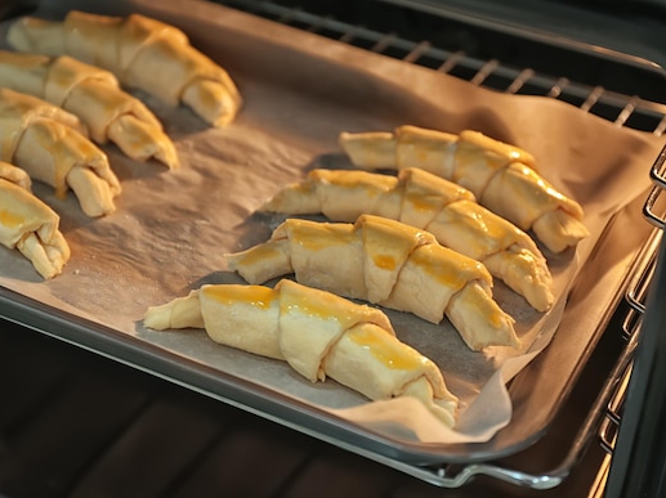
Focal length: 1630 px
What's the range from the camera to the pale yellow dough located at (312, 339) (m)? about 0.685 m
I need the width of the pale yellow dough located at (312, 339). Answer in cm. about 3.6 cm
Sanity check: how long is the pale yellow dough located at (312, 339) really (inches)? about 5.3 in
